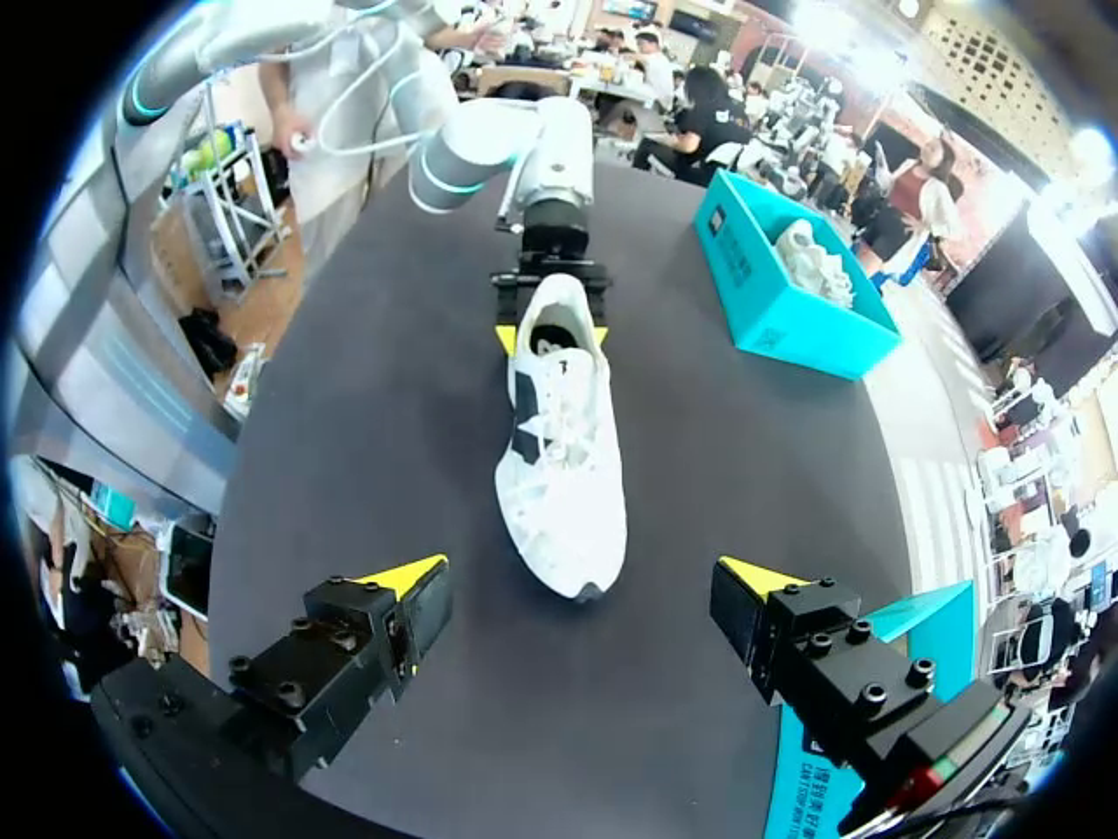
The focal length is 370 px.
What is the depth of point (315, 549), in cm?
27.3
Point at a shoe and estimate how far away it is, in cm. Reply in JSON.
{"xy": [561, 493], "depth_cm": 28.1}
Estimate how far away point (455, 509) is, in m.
0.33
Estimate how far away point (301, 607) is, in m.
0.24
